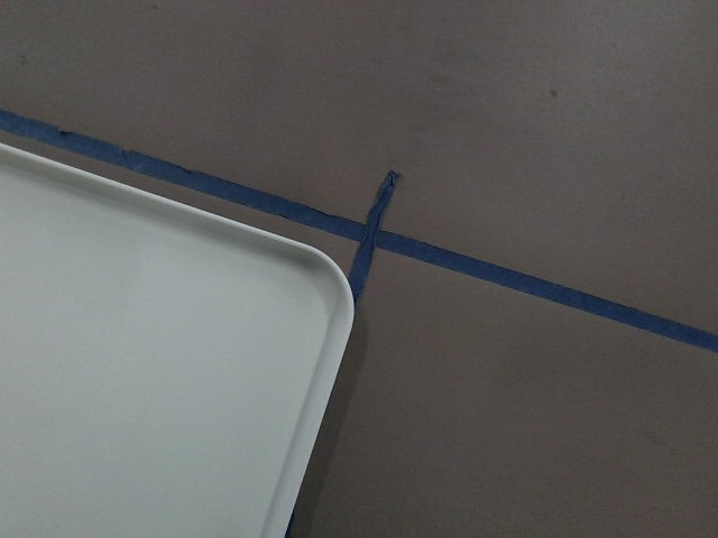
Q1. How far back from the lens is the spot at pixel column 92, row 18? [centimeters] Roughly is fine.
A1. 27 cm

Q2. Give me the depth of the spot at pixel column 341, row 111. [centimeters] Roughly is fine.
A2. 28 cm

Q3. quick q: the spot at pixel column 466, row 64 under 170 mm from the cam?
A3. no

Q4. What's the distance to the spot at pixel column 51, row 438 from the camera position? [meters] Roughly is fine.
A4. 0.25 m

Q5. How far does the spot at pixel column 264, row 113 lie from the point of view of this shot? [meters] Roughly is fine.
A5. 0.28 m

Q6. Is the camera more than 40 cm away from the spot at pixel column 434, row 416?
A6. no

